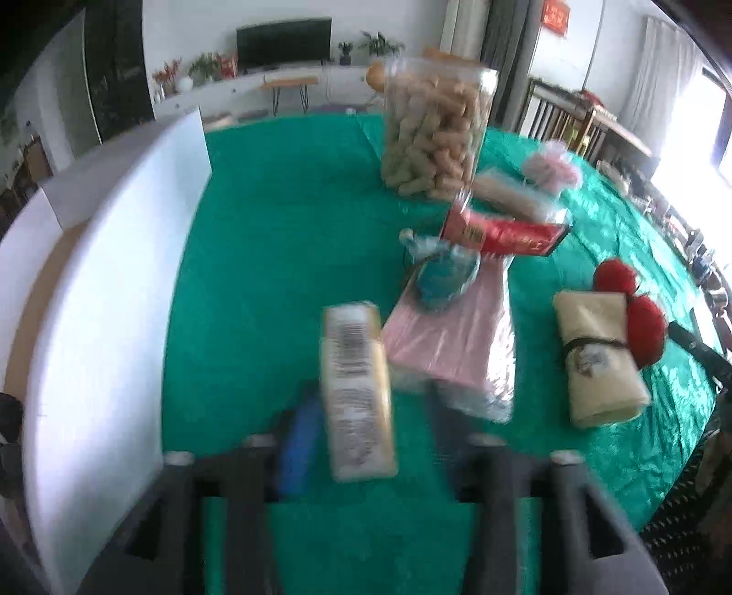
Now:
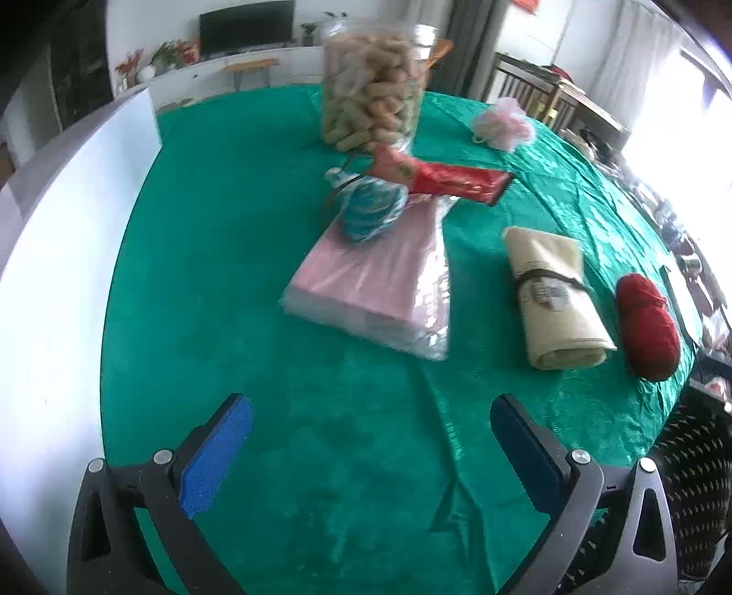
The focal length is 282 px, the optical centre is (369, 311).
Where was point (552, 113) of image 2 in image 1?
[585, 140]
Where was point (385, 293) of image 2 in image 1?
[461, 363]
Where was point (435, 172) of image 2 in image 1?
[502, 232]
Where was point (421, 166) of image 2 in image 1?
[490, 227]
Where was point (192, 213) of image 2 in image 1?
[255, 255]
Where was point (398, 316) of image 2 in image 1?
[472, 385]
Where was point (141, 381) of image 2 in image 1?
[210, 432]
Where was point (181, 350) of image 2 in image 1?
[256, 405]
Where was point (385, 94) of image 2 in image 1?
[451, 143]
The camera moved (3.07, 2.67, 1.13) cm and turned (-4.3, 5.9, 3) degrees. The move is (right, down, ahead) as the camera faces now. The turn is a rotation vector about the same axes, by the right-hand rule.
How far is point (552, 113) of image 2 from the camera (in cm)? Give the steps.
Match in image 1: (585, 140)
Lens distortion: too large to triangulate
Depth by eye ~ 139.9 cm
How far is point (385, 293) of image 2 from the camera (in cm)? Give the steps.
Match in image 1: (461, 363)
Lens distortion: small
Without the rotation = (461, 363) rotated by (4.3, -5.9, -3) degrees = (431, 336)
Parallax in x = 431 - 385 = 46 px
Pixels from centre = 431 - 369 = 62 px
Depth = (focal length * move right - pixels from centre * move ahead) / parallax = (282 * 3.07 - 62 * 1.13) / 46 = (865.74 - 70.06) / 46 = 795.68 / 46 = 17.3 cm
